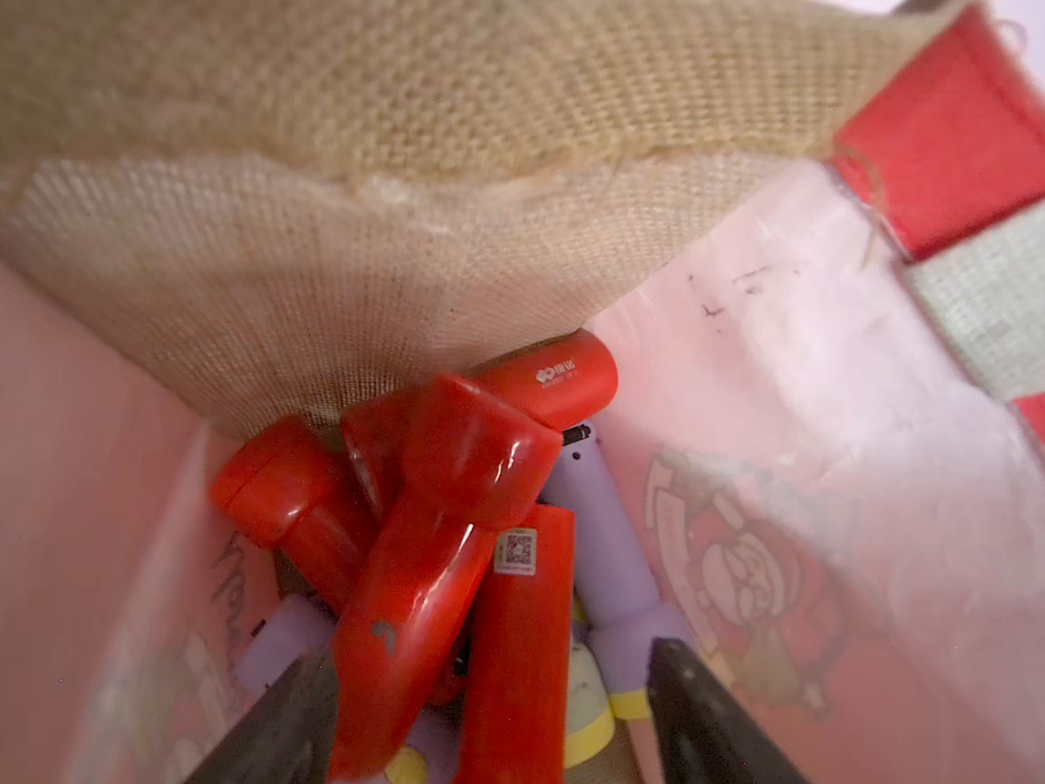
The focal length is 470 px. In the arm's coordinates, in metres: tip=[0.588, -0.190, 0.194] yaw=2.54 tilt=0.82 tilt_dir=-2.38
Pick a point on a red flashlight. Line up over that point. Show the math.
Red flashlight: at (478, 455)
Where the gripper would land: (450, 645)
Gap right in the picture ≈ 0.003 m
Gap up in the picture ≈ 0.048 m
Picture right, in the arm's axes = (cos(yaw), sin(yaw)) = (cos(2.54), sin(2.54)) = (-0.824, 0.566)
Picture up, in the arm's axes = (-sin(yaw), cos(yaw)) = (-0.566, -0.824)
Move = gap right × picture right + gap up × picture up = 0.003 × (-0.824, 0.566) + 0.048 × (-0.566, -0.824) = (-0.030, -0.038) m
Goal = tip + move = (0.588, -0.190) + (-0.030, -0.038) = (0.558, -0.228) m
Length of the move = √((-0.030)² + (-0.038)²) = 0.048 m
Lined up to begin with (within 0.02 m)? 0.048 ≥ 0.02, so no
